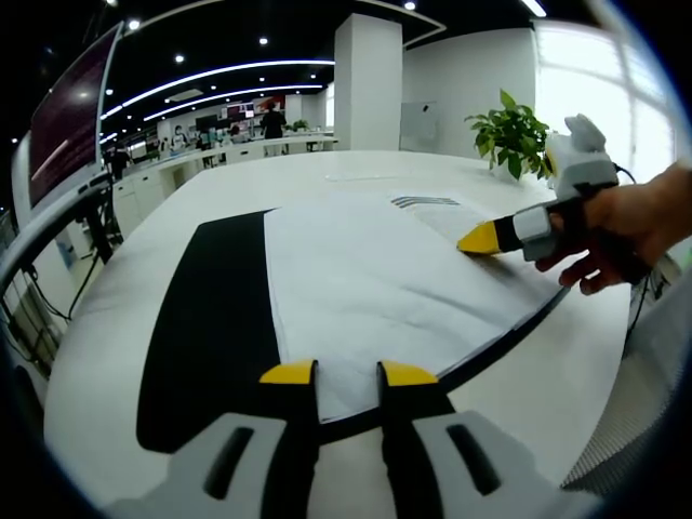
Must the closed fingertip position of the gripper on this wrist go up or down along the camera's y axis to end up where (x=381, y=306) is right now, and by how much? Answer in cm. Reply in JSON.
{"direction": "up", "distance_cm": 2.5}

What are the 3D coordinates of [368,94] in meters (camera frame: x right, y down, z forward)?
(0.242, -2.044, 2.288)

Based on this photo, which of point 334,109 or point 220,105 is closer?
point 334,109

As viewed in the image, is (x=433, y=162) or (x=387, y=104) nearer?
(x=433, y=162)

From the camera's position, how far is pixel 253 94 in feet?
16.73

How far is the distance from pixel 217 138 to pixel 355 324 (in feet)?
19.39

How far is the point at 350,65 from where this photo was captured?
2.02 metres

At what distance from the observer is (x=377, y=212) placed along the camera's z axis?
0.30m

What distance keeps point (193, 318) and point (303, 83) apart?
292.94 inches

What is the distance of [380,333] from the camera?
0.14 m

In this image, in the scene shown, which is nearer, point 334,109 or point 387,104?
point 387,104

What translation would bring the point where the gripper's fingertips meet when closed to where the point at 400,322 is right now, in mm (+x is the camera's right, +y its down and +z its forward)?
(31, -16, 30)

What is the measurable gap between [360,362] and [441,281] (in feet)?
0.32

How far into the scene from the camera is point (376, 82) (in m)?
2.22

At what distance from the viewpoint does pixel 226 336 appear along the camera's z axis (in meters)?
0.14

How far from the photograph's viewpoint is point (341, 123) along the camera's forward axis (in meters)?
2.64

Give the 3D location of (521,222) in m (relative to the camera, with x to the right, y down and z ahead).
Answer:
(0.136, -0.029, 0.139)

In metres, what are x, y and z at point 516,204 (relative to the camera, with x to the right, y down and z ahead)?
(0.394, -0.127, 0.418)

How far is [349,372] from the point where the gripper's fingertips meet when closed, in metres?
0.006

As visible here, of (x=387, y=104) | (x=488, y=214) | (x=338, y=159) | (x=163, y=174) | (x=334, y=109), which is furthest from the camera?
(x=334, y=109)

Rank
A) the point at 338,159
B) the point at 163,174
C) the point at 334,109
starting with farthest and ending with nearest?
the point at 334,109 > the point at 163,174 > the point at 338,159

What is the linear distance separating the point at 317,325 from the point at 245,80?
712.4 centimetres

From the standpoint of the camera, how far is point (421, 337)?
134 millimetres

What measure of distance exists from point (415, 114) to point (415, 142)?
49.5 centimetres

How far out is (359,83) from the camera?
217.0cm

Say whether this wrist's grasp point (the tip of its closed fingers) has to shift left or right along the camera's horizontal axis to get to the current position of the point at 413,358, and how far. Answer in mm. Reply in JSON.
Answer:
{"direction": "right", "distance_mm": 35}

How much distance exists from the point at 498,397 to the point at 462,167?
0.96 metres
